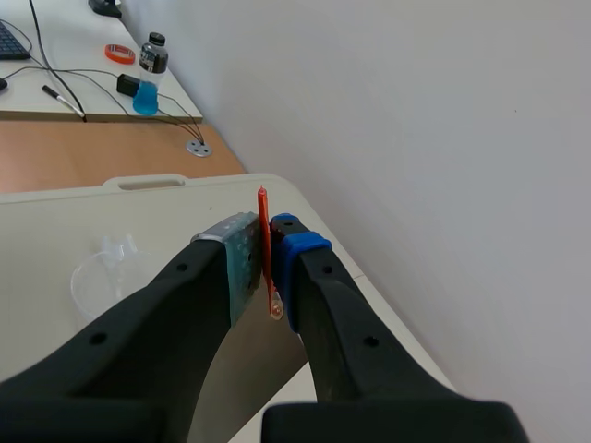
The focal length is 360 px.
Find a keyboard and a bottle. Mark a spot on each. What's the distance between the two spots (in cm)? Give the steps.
Keyboard: at (19, 53), depth ~ 95.7 cm
Bottle: at (152, 55), depth ~ 92.1 cm
Difference in the image plane ~ 37.4 cm
Depth difference = 95.7 - 92.1 = 3.6 cm
Distance = sqrt(difference in the image plane**2 + depth difference**2) = sqrt(37.4**2 + 3.6**2) = 37.6 cm
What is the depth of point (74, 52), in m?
1.093
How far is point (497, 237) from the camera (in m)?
0.598
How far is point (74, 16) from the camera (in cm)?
124.3
